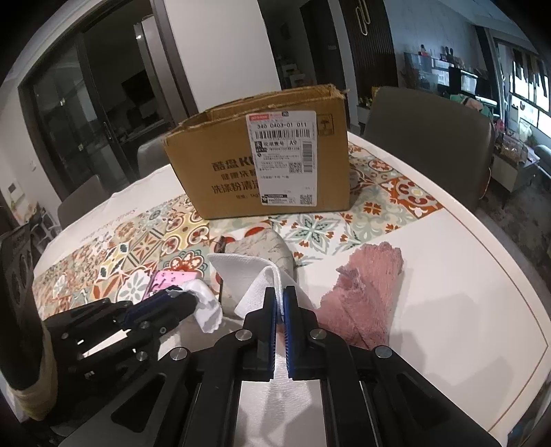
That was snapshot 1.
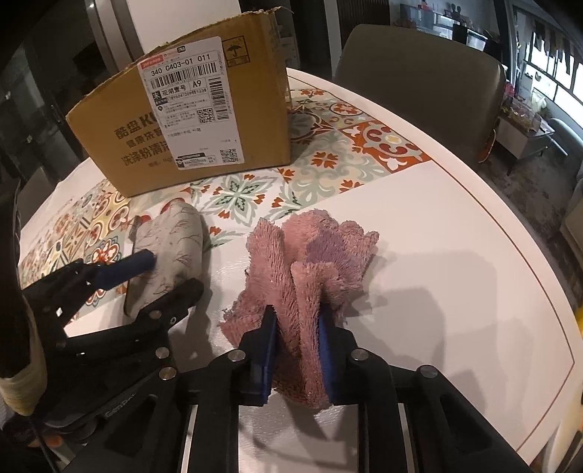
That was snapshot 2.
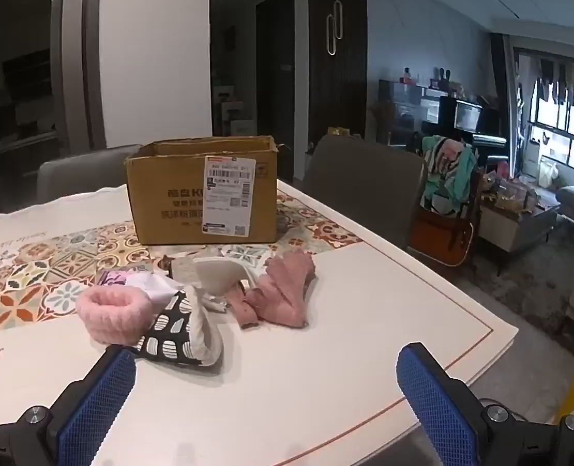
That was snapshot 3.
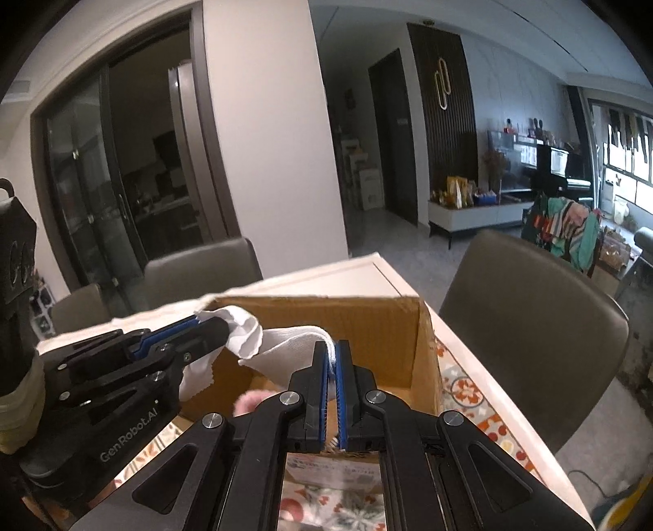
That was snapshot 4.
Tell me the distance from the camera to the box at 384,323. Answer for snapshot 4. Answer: Approx. 239 millimeters.
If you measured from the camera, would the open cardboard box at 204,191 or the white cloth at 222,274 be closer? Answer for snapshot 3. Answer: The white cloth.
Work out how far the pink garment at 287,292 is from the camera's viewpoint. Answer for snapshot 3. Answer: Approx. 341 millimeters.
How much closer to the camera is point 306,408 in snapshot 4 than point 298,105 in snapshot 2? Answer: 236 millimeters.
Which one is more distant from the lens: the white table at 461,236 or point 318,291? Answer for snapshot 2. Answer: The white table at 461,236.
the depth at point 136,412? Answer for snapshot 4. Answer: Approx. 63 millimeters.
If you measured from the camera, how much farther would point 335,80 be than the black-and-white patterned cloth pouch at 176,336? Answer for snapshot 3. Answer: Approx. 2480 millimeters.
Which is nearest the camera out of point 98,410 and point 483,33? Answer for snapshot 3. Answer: Point 98,410.
